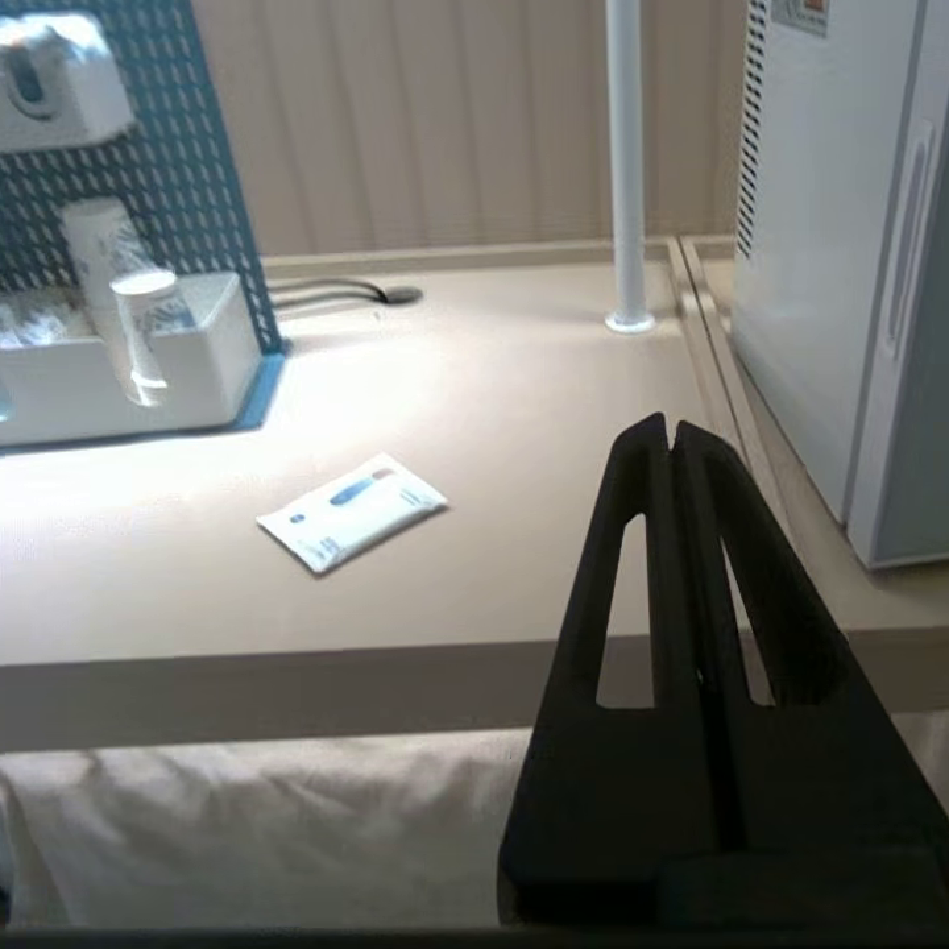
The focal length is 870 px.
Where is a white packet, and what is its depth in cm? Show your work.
Position in the image: (364, 505)
Edge pixels: (287, 547), (418, 478)
Span in the image = sqrt((418 - 287)^2 + (547 - 478)^2) = 148 px
Real span: about 11.8 cm
Distance from the camera = focal length * real span / span in the image = 870 * 11.8 / 148 = 69.4 cm
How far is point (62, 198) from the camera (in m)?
0.820
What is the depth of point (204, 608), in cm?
62.2
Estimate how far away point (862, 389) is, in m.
0.581
